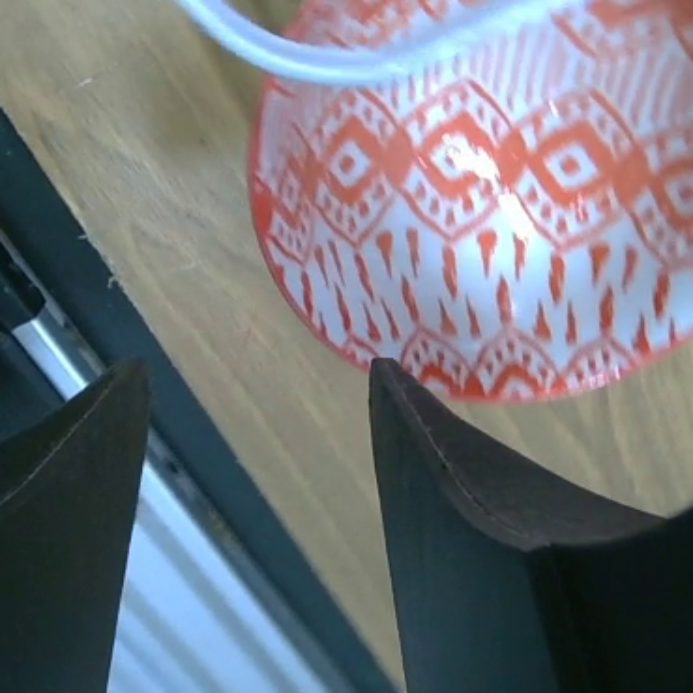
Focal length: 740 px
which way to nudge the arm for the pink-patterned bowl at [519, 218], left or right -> Right, I think.
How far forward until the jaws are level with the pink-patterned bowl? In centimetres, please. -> 5.6 cm.
